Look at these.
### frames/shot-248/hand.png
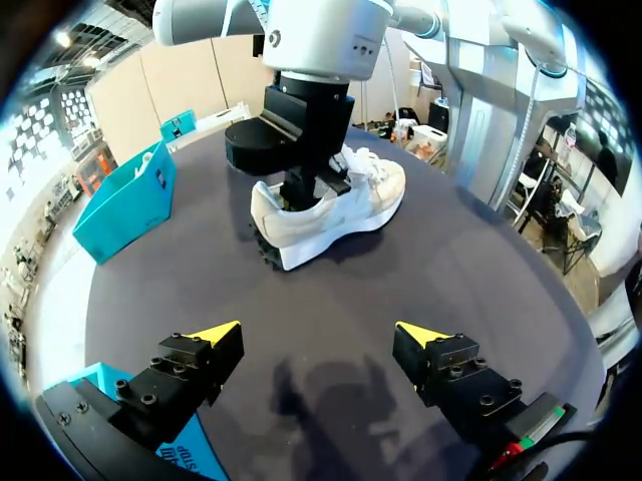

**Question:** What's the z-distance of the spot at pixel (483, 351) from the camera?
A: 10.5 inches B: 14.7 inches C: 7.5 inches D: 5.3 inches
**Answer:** C

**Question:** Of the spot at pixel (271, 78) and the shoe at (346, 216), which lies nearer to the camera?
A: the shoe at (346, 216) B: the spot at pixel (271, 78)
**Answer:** A

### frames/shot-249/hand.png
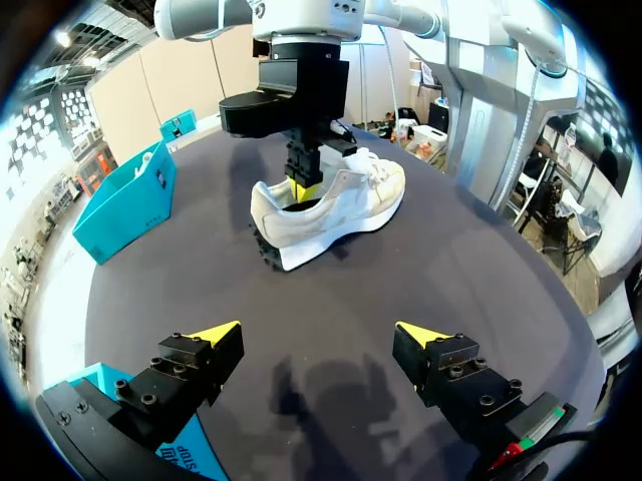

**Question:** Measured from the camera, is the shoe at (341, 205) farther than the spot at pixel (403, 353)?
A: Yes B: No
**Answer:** A

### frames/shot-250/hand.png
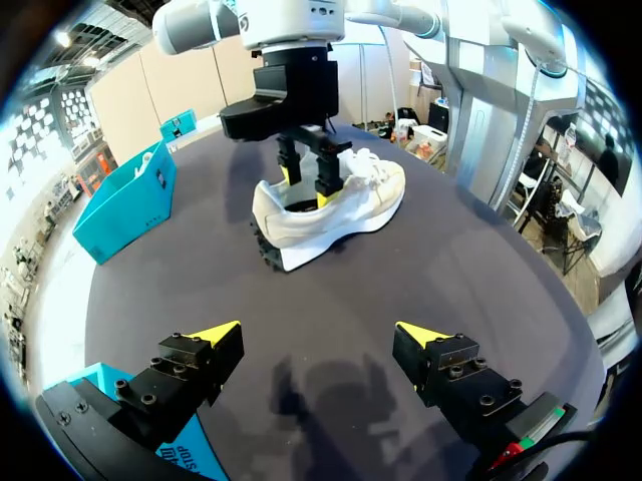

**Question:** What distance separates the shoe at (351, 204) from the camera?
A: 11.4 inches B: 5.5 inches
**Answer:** A

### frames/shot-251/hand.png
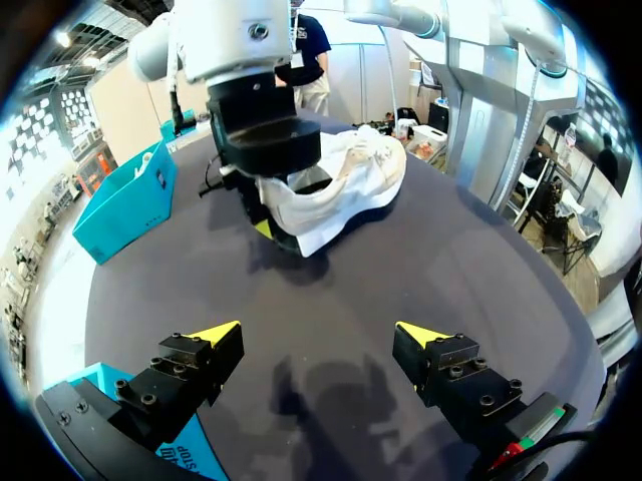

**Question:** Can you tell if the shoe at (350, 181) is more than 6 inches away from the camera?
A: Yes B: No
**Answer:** A

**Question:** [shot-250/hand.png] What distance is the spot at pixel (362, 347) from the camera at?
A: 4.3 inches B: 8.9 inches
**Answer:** B

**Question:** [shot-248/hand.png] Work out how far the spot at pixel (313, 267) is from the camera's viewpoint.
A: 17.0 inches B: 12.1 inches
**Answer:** B

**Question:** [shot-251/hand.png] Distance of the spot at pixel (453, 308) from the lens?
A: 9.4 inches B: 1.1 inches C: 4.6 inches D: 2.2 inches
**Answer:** A

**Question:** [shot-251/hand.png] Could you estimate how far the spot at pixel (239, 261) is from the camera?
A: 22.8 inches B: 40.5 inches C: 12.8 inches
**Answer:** C

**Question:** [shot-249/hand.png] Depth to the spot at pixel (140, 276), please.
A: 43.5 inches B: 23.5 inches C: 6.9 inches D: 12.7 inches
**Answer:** D

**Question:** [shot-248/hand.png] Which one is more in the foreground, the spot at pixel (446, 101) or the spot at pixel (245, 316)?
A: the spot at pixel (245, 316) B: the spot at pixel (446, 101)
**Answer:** A

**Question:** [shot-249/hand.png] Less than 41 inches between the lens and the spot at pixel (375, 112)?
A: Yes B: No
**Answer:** B

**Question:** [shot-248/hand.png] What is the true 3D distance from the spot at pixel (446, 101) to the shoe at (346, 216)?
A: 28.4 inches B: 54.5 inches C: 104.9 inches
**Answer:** C

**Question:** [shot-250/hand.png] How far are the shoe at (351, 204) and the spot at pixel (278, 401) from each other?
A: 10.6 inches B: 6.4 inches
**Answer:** A

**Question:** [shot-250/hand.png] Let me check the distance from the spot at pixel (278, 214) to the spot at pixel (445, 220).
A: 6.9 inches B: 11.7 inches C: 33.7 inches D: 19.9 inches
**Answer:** B

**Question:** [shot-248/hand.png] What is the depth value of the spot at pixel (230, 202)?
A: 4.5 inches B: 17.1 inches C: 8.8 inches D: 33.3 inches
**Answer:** B

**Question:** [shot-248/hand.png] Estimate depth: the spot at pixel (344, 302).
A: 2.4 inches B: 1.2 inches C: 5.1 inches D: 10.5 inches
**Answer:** D

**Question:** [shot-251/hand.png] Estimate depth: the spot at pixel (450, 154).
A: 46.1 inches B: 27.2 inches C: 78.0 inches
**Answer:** B

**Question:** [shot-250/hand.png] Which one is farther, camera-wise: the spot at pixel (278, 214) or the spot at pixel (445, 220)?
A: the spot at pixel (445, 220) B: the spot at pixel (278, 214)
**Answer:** A

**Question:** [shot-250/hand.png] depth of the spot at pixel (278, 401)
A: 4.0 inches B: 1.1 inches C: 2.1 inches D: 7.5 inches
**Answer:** D

